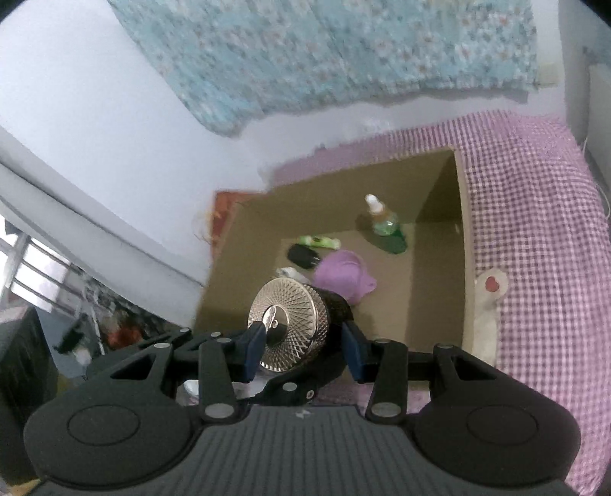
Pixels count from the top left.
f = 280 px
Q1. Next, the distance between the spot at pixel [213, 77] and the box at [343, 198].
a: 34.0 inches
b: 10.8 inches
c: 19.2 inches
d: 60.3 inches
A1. a: 34.0 inches

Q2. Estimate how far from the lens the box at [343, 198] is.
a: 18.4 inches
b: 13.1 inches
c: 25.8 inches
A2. b: 13.1 inches

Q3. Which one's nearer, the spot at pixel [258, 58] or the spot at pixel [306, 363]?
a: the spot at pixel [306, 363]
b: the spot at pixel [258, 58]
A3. a: the spot at pixel [306, 363]

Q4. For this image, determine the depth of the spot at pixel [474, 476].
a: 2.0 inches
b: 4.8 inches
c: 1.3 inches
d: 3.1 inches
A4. c: 1.3 inches

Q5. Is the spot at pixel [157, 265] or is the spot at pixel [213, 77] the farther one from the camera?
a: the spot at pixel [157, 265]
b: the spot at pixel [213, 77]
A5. a: the spot at pixel [157, 265]

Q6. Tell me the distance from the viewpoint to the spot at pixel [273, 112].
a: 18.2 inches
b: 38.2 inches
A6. b: 38.2 inches

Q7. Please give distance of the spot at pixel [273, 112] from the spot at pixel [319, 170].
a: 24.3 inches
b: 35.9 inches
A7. a: 24.3 inches

